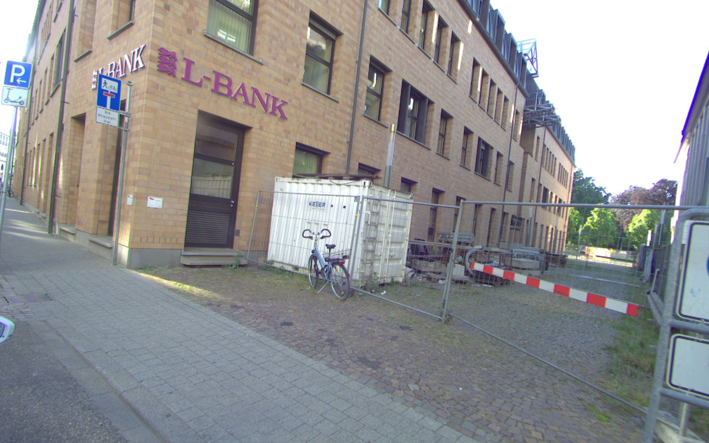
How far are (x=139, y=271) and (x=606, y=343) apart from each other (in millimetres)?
8786

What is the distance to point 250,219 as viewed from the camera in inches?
385

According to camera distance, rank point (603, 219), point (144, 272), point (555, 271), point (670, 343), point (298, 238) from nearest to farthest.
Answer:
1. point (670, 343)
2. point (144, 272)
3. point (298, 238)
4. point (555, 271)
5. point (603, 219)

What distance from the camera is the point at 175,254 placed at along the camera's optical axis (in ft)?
27.3

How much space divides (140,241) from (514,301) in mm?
8647

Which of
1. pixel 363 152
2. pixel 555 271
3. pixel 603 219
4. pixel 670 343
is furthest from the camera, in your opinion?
pixel 603 219

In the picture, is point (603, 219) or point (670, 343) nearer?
point (670, 343)

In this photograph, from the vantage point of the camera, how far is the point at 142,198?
7.68 m

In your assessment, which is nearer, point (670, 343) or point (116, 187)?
point (670, 343)

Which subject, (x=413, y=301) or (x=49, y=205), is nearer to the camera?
(x=413, y=301)

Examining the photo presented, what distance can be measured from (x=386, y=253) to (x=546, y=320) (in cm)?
369

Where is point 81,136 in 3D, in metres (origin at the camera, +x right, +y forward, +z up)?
(-8.53, 11.32, 2.84)

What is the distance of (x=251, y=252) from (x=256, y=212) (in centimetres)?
107

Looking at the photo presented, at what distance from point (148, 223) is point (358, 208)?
14.8ft

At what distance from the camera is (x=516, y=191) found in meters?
29.4

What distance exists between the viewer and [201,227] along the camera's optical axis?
9.13m

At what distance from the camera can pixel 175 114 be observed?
8.03m

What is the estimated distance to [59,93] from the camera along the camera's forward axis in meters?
13.8

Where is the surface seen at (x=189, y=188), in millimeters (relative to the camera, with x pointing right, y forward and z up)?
(-3843, 8400, 954)

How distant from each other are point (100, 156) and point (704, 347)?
11.4 metres

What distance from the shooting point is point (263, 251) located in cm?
1008

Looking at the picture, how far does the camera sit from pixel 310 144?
1113cm

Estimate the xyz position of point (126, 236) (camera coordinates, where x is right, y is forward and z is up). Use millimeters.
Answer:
(-4889, 7756, -100)
